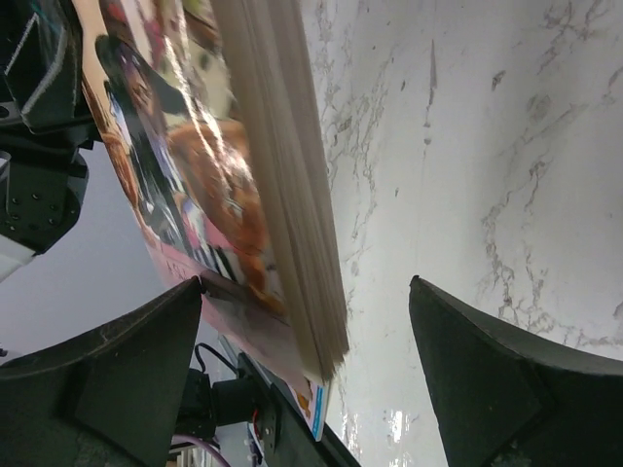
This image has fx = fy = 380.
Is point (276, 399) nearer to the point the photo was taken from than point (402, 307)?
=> No.
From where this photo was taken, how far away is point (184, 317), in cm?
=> 12.8
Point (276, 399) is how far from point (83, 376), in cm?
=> 47.8
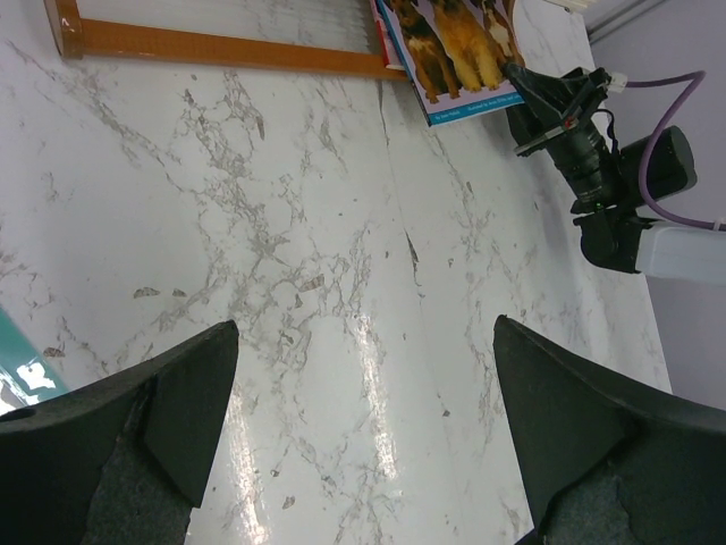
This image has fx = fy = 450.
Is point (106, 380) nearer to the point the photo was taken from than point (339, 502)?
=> Yes.
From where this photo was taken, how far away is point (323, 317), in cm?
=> 37.3
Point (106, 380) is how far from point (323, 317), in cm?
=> 28.1
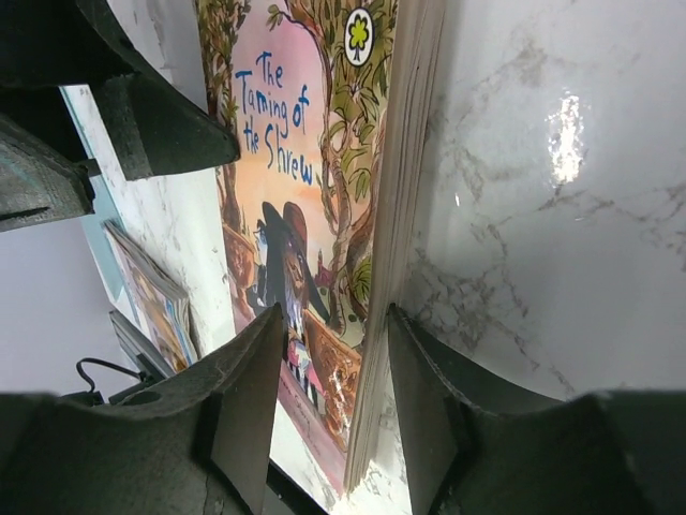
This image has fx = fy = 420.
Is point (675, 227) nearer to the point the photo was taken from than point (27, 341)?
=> Yes.
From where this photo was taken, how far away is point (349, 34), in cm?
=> 11.1
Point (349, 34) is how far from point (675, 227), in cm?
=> 8.8
